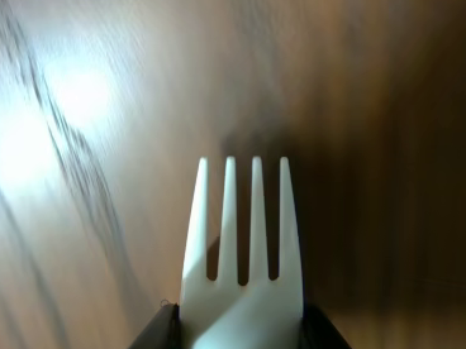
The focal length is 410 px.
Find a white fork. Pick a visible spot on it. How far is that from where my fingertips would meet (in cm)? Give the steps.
Where the fingertips would meet: at (225, 326), depth ≈ 9.5 cm
White fork: at (239, 319), depth ≈ 8.2 cm
Ahead = object depth − fingertip depth = 8.2 − 9.5 = -1.3 cm
Right of the fingertips ≈ 0.3 cm
Down from the fingertips ≈ -0.6 cm
Straight-line distance = √(ahead² + right² + down²) = √((-1.3)² + 0.3² + (-0.6)²) = 1.5 cm
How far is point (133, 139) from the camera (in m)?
0.086
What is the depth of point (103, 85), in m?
0.082
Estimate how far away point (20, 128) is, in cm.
8.7
